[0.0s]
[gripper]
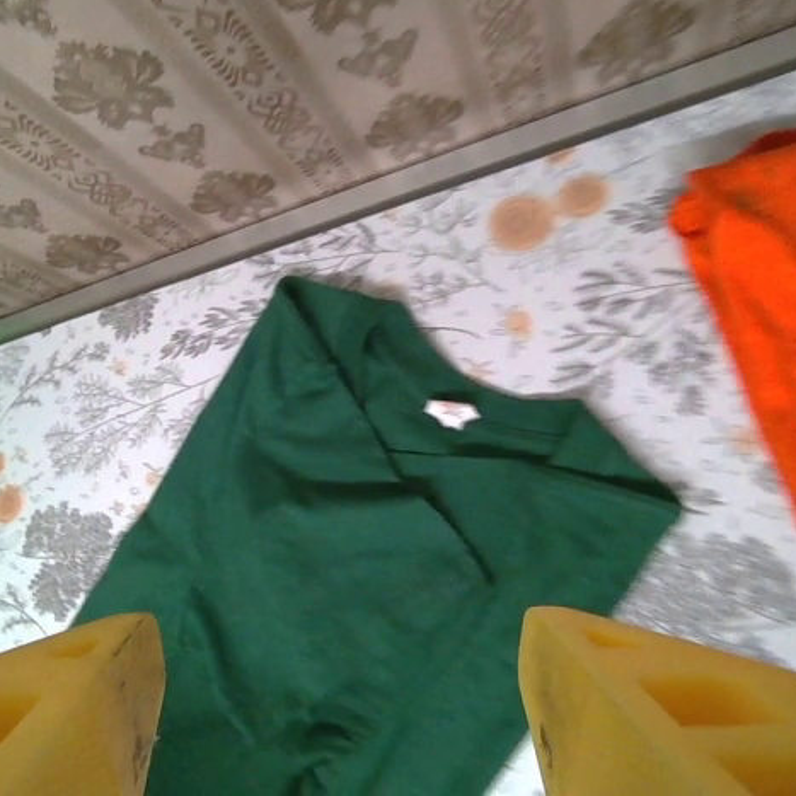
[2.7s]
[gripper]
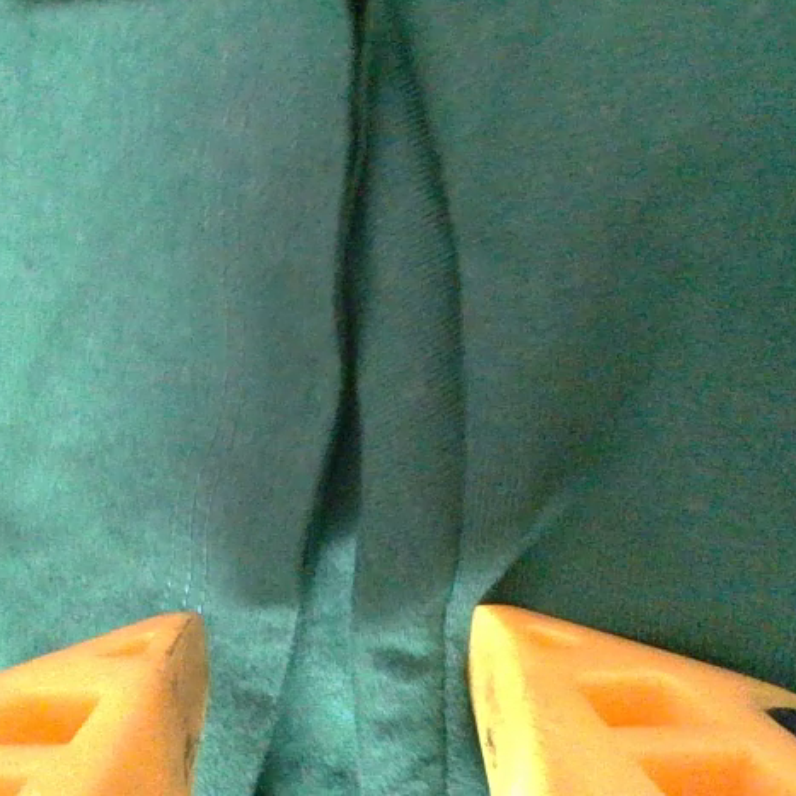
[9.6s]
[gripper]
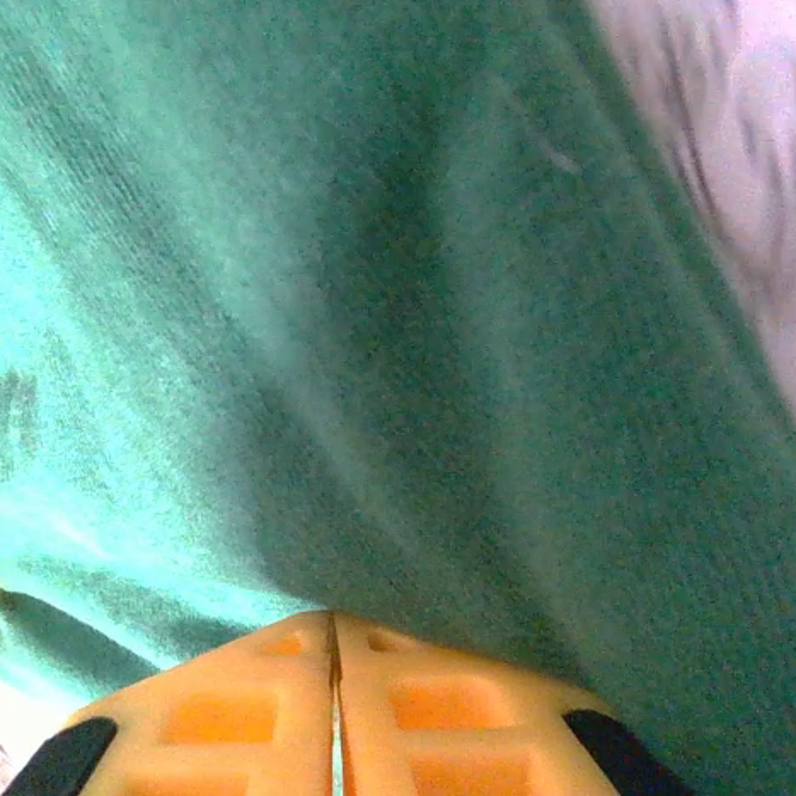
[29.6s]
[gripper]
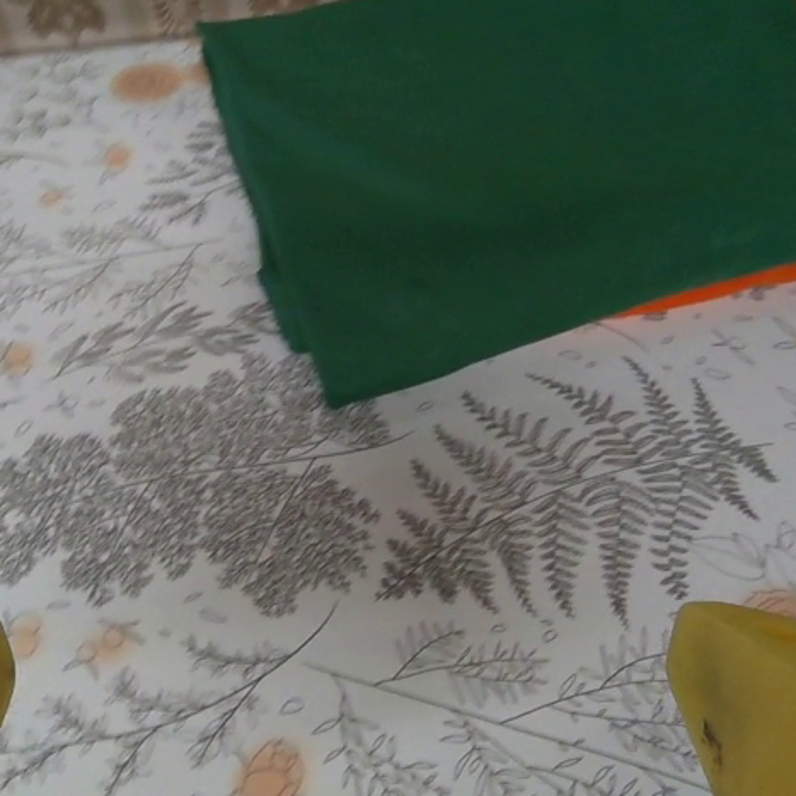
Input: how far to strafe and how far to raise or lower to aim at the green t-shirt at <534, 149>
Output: Right by 8.9 centimetres, up by 4.3 centimetres.
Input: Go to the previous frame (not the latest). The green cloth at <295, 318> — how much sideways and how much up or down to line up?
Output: Left by 0.5 centimetres, up by 4.6 centimetres.
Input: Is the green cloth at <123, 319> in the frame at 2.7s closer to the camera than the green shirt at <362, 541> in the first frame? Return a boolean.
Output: True
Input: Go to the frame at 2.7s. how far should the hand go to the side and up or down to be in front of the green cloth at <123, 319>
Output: Left by 3.5 centimetres, up by 3.6 centimetres.
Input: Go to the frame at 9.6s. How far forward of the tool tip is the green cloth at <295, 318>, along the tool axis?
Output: About 0.6 centimetres.
